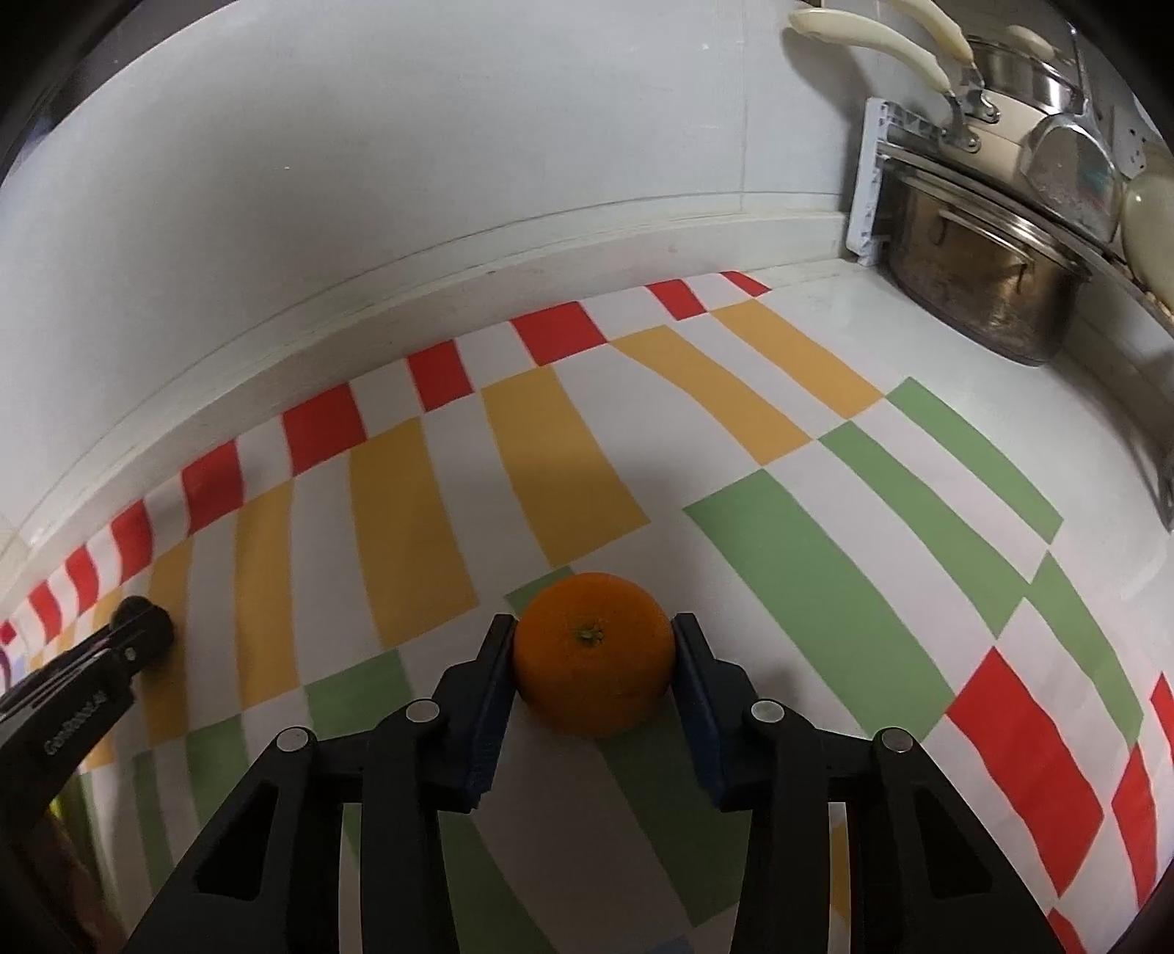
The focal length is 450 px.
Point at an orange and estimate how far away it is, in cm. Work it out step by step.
Position in the image: (593, 641)
Edge pixels: (514, 641), (672, 667)
Apparent size = √((672 - 514)² + (667 - 641)²) = 160 px
Physical size ≈ 3.8 cm
Distance from the camera = focal length × physical size / apparent size = 450 × 3.8 / 160 = 10.7 cm
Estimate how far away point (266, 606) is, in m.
0.141
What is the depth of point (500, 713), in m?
0.090
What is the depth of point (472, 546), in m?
0.155
